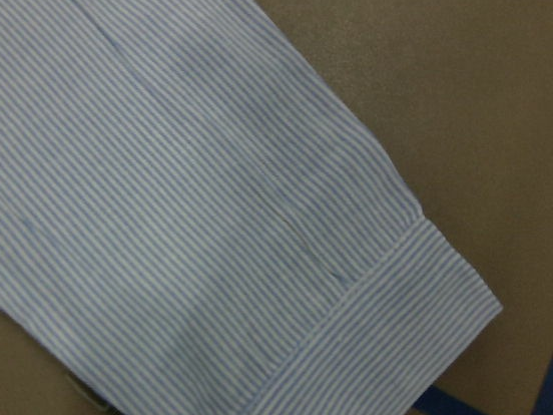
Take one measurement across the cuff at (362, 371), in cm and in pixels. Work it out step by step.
True size ≈ 4.0 cm
Edges: (314, 328), (405, 410)
Size in pixels = √((405 - 314)² + (410 - 328)²) = 122 px
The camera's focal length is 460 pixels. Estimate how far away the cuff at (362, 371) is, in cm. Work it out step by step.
Distance from the camera = focal length × true size / size in pixels = 460 × 4.0 / 122 = 15.1 cm
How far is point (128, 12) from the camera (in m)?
0.168
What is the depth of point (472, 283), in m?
0.158
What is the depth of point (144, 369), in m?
0.147
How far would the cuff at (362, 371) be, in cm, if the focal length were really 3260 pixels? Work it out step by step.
Distance from the camera = focal length × true size / size in pixels = 3260 × 4.0 / 122 = 106.9 cm
